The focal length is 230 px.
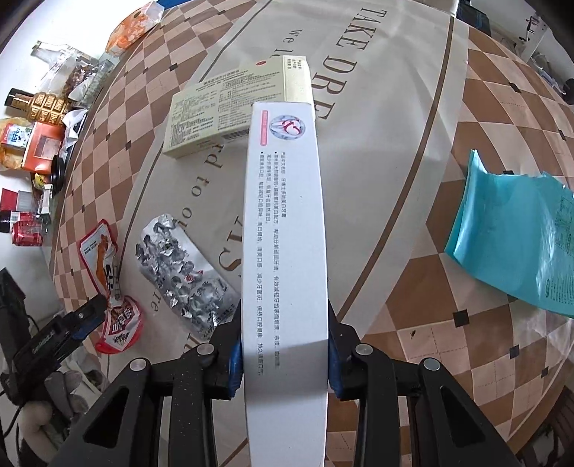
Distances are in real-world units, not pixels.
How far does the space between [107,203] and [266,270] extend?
1.151ft

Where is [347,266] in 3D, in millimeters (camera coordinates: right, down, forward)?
(50, 27, 184)

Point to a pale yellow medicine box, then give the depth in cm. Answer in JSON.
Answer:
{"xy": [234, 110], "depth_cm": 19.4}

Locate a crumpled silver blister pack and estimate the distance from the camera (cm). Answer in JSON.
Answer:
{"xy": [182, 281], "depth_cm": 21.1}

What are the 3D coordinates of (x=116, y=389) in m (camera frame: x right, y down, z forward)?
(-0.056, 0.050, 0.045)

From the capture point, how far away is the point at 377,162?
0.597 feet

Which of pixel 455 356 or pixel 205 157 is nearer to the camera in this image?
pixel 455 356

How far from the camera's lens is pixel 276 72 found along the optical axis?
0.19m

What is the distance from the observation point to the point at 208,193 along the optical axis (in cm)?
22.2

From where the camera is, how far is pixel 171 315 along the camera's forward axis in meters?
0.23

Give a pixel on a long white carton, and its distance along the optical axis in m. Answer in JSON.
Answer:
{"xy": [286, 262], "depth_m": 0.095}

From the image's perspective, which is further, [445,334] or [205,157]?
[205,157]

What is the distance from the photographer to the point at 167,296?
0.21 meters

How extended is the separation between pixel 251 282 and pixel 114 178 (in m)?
0.35

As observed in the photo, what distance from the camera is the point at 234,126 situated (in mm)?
194

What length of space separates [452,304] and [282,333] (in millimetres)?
162

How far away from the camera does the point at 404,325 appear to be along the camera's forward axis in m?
0.17

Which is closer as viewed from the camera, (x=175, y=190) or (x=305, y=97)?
(x=305, y=97)

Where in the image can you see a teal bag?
(516, 240)

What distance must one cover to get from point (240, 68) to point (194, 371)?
0.862 ft

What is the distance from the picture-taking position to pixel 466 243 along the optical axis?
0.13 m
